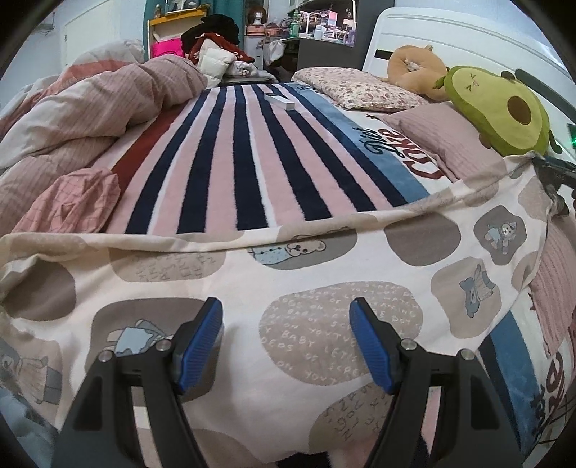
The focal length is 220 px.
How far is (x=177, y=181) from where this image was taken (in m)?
0.279

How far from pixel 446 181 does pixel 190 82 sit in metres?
0.795

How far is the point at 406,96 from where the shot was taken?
57.0cm

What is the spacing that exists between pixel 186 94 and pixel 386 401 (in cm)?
85.3

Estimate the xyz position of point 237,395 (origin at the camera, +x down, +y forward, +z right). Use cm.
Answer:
(8.1, 9.5, -2.6)

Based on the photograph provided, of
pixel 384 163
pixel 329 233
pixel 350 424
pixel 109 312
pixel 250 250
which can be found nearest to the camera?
pixel 350 424

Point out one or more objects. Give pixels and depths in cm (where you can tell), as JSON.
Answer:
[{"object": "small white box", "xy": [281, 101], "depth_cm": 54.9}, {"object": "striped blanket", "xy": [233, 162], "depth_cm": 32.2}, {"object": "floral pillow", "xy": [360, 90], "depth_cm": 56.2}, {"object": "heaped pink duvet", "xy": [89, 108]}]

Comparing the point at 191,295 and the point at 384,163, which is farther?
the point at 384,163

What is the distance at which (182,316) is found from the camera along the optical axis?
13.9 cm

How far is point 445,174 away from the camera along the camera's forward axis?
1.137 ft

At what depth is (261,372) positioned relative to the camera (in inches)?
4.09

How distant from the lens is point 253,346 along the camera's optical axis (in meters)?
0.117

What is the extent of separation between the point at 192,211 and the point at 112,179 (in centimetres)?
12.9

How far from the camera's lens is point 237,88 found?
2.485ft

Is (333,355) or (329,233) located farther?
(329,233)

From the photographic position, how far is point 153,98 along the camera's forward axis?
427 mm

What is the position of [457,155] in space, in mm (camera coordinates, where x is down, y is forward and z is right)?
(-179, 324, 352)

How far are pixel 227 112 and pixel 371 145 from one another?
0.385 m
